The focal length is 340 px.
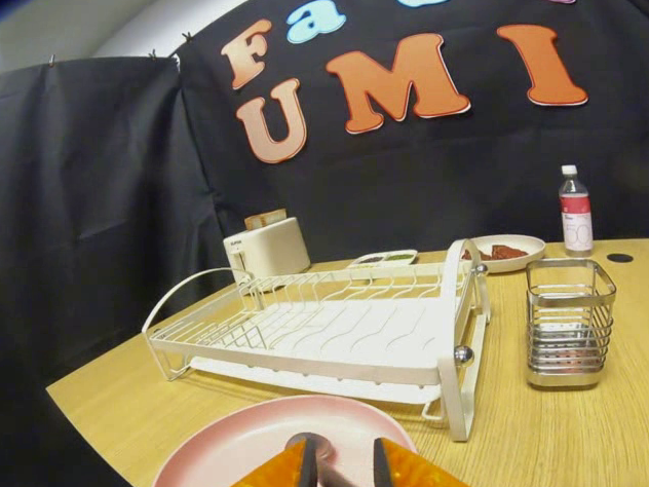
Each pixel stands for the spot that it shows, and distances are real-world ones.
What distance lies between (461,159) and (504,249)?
319 mm

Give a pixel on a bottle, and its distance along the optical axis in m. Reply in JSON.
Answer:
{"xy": [574, 213], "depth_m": 0.515}

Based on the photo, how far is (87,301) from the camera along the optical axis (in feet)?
3.099

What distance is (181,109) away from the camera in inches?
49.61

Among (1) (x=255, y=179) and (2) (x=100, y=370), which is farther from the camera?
(1) (x=255, y=179)

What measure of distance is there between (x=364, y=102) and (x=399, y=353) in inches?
33.29

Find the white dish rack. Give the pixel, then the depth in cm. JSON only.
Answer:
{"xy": [328, 329], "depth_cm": 46.5}

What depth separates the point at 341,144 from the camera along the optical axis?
0.992 m

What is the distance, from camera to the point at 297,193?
3.703ft

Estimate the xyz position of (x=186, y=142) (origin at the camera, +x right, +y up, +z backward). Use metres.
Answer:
(-0.565, 0.507, -1.269)

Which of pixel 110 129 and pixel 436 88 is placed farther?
pixel 110 129

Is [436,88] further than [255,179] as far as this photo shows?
No

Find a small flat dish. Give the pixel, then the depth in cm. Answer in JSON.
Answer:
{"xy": [385, 257], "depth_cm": 82.7}

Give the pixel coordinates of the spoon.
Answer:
(332, 483)

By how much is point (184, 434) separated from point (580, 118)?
1.043 metres

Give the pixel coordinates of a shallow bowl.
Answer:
[507, 252]

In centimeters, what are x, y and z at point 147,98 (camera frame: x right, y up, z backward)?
(-74.3, 75.7, -117.0)

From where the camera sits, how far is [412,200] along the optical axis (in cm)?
91.5

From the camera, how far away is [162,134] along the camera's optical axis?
1.207 m

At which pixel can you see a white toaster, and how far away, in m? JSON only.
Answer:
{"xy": [268, 247], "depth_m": 0.802}

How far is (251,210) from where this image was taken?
49.50 inches

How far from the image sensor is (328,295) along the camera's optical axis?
67.9 centimetres

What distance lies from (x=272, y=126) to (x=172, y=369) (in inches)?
37.67
